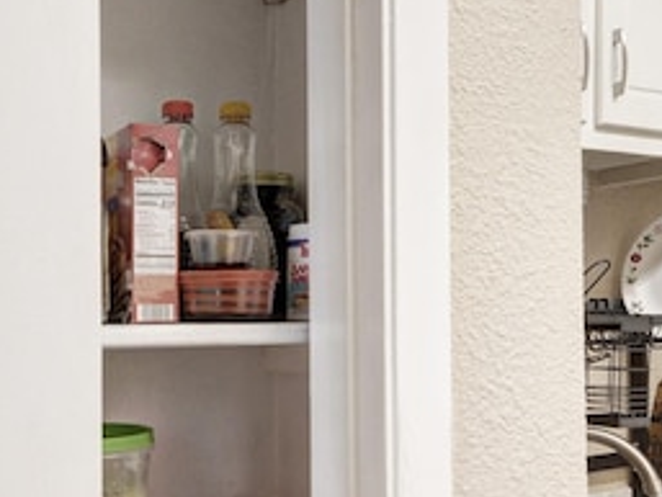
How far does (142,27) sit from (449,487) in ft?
1.88

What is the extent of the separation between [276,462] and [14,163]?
25.5 inches

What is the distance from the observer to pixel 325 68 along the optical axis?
712 millimetres

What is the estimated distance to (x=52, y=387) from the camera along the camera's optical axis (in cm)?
36

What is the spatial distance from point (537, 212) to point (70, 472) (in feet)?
1.65

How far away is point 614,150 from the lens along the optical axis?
1.43 meters

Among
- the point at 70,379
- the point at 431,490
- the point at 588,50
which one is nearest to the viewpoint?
the point at 70,379

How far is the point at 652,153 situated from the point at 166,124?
952mm

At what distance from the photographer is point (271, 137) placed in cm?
96

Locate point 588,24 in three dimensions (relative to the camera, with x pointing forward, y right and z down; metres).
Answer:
(1.40, 0.38, -0.33)

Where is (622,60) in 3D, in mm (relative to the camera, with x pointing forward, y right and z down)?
(1419, 440, -281)

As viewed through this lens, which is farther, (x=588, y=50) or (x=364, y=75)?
(x=588, y=50)

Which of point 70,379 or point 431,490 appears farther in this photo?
point 431,490

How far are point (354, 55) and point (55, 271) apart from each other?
0.38m

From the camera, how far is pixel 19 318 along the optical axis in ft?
1.16

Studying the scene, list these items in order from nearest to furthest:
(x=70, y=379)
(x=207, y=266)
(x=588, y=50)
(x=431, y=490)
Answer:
(x=70, y=379) < (x=431, y=490) < (x=207, y=266) < (x=588, y=50)

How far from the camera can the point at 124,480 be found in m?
0.71

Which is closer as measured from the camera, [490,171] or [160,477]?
[490,171]

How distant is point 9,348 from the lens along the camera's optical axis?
347 millimetres

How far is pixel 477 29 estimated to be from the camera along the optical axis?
75cm

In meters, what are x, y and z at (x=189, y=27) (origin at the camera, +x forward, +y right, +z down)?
(0.96, -0.15, -0.23)

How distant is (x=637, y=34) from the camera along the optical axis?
1.45m

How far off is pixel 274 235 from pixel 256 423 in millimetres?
255
